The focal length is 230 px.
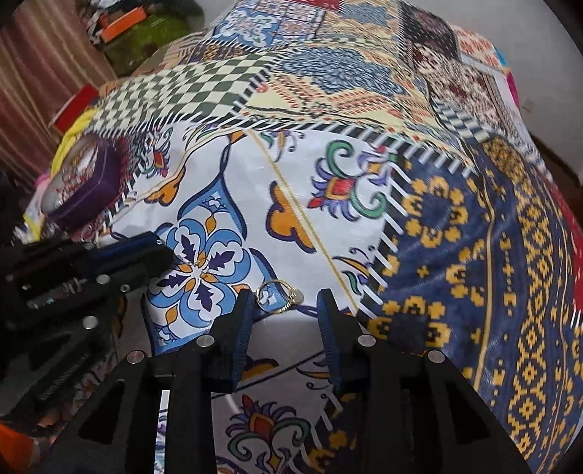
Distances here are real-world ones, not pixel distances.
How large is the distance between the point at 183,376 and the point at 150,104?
244 millimetres

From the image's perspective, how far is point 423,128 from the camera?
135mm

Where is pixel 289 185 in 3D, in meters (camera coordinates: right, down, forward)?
(-0.001, -0.028, 0.127)

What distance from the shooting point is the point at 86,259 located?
93 mm

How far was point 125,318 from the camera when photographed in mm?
115

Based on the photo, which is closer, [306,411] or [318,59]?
[306,411]

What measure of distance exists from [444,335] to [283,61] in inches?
9.40

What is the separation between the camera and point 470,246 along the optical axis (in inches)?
3.87

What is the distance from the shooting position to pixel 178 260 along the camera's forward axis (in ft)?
0.445

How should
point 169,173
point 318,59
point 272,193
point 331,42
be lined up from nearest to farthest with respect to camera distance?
1. point 272,193
2. point 169,173
3. point 318,59
4. point 331,42

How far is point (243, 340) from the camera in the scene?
0.274 ft

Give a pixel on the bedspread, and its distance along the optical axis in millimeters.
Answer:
(442, 216), 109 millimeters

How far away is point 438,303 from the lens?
0.317 ft

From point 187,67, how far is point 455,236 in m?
0.316

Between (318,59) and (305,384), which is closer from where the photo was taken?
(305,384)

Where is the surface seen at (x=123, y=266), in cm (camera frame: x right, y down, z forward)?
(-8.9, 1.6, 10.1)

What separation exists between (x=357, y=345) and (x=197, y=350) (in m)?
0.055

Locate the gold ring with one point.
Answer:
(278,296)

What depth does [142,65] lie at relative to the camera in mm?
675
